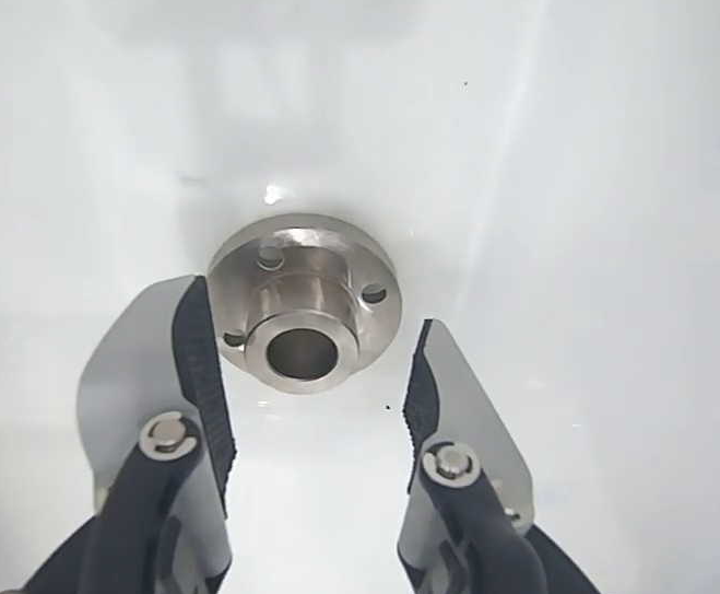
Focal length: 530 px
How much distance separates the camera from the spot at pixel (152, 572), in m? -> I'd say 0.065 m.
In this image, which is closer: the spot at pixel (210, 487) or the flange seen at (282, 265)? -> It's the spot at pixel (210, 487).
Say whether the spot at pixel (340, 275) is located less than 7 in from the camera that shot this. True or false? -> true
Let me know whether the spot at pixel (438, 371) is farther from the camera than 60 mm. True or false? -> true
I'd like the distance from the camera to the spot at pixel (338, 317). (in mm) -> It's 130 mm away.
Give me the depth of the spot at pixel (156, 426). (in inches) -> I'd say 3.3 in.
